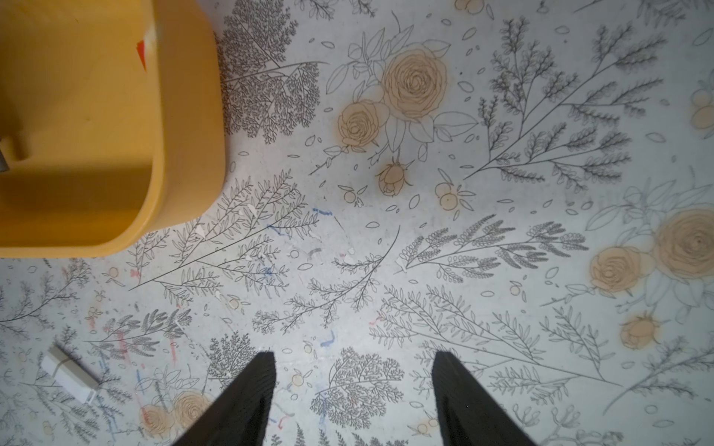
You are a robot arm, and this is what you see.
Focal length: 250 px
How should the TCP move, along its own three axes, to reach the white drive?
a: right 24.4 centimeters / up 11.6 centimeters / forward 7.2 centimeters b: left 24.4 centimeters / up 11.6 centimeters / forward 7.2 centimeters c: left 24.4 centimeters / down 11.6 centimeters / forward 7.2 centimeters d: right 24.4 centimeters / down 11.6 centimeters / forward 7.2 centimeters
c
